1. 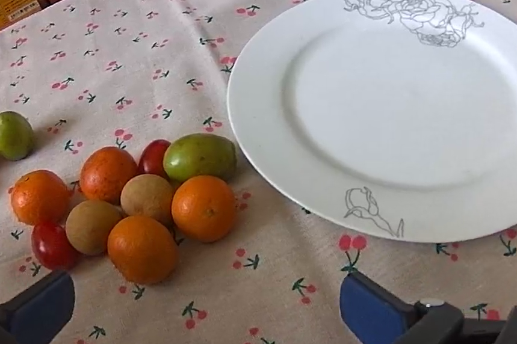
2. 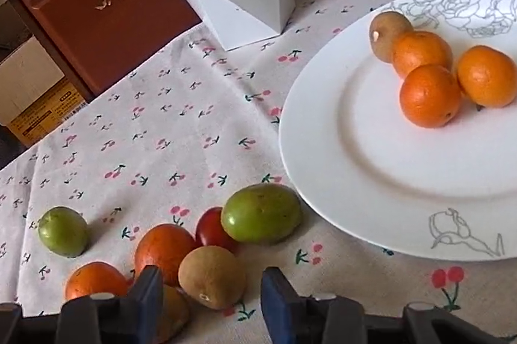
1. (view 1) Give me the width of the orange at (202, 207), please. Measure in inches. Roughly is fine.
About 1 inch.
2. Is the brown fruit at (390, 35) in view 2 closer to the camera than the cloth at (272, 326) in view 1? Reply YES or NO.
NO.
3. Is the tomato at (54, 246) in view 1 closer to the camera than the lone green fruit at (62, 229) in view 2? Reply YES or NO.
YES.
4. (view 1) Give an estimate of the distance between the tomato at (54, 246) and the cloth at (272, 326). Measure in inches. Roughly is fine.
About 4 inches.
